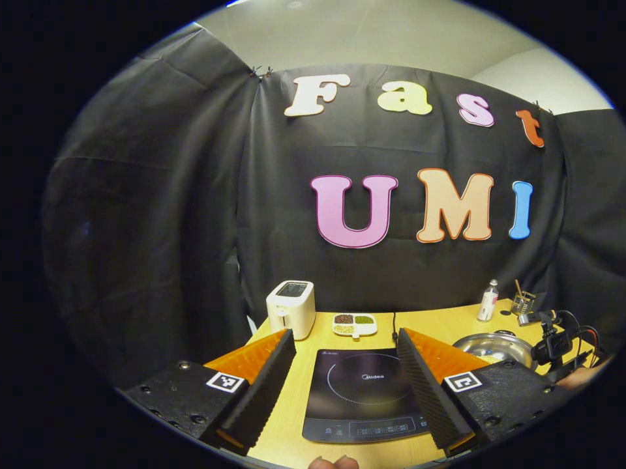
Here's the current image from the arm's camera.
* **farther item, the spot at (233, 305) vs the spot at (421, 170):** the spot at (233, 305)
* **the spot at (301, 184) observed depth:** 0.754 m
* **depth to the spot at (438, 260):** 0.682 m
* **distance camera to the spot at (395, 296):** 0.743 m
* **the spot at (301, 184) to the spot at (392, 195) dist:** 0.335 m
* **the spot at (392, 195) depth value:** 0.684 m
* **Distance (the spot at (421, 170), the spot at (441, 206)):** 0.168 m
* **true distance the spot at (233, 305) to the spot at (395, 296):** 0.655 m
